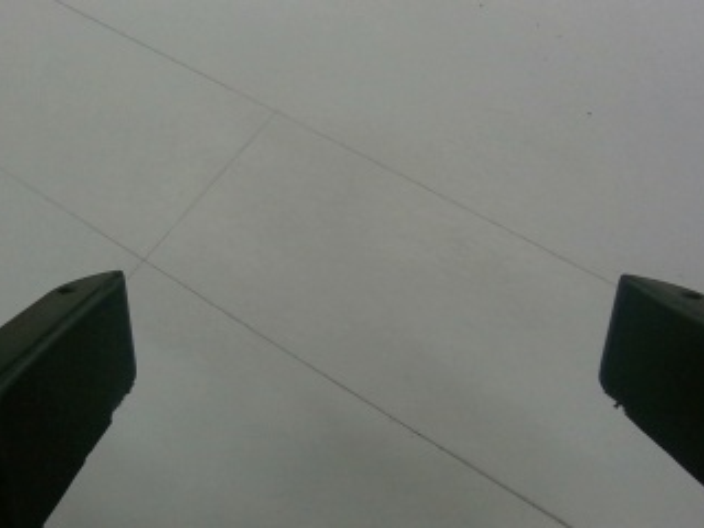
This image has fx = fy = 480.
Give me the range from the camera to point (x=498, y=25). 26.4 cm.
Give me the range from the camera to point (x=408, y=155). 22.0 cm.
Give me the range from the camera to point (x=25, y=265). 18.0 cm.
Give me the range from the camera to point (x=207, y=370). 17.1 cm.
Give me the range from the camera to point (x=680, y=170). 23.1 cm.
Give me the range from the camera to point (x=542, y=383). 18.1 cm.
